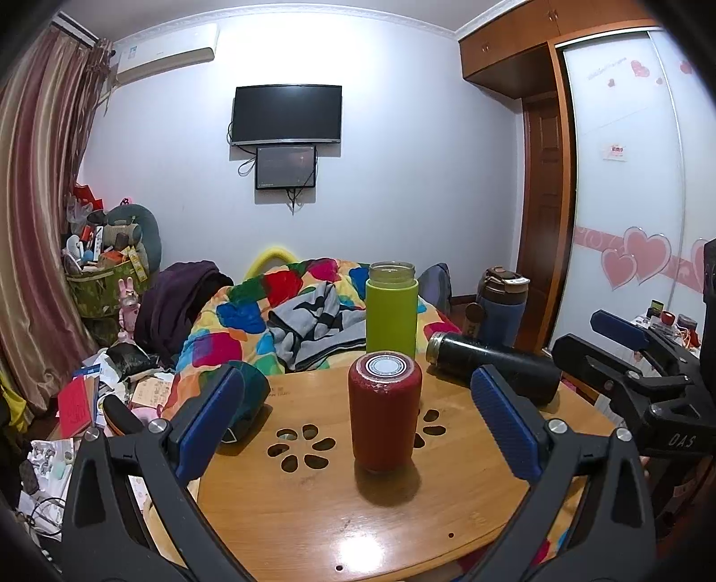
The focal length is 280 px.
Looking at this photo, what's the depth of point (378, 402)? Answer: 20 cm
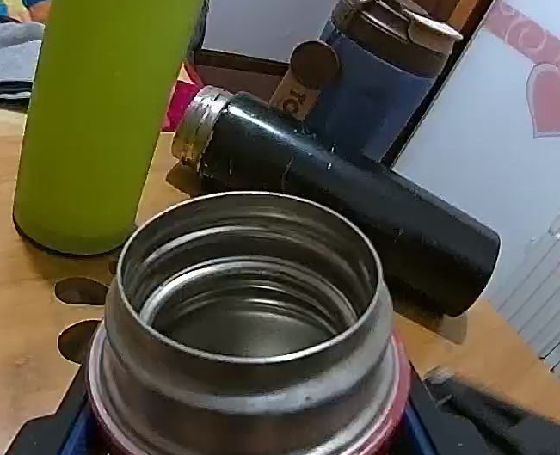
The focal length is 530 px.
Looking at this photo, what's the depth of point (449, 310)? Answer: 32 cm
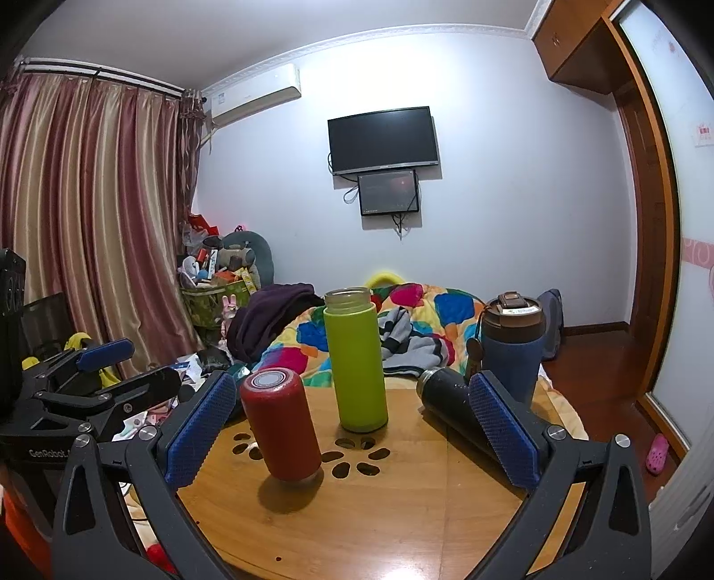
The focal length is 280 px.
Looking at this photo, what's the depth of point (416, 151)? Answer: 167 cm
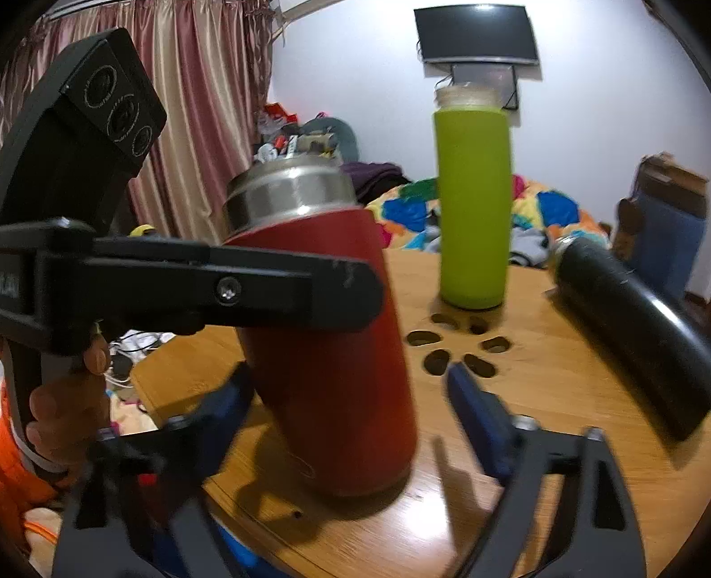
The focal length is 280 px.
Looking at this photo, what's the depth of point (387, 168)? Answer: 100 cm
